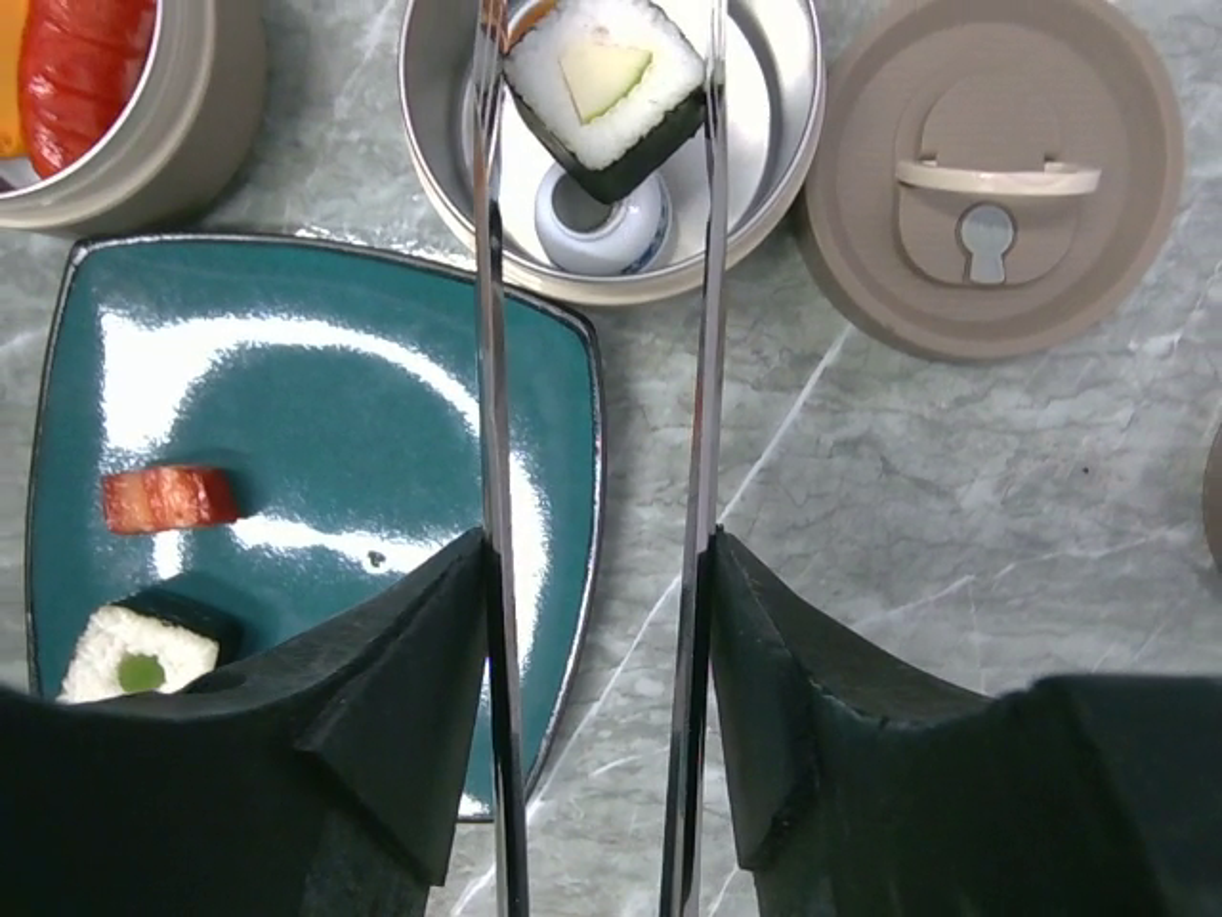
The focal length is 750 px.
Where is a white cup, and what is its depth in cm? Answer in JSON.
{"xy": [587, 237], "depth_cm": 21.1}
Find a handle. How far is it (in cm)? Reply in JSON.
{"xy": [1062, 180], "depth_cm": 20.2}
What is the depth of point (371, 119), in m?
0.248
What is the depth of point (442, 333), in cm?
23.6
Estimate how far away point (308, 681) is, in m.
0.075
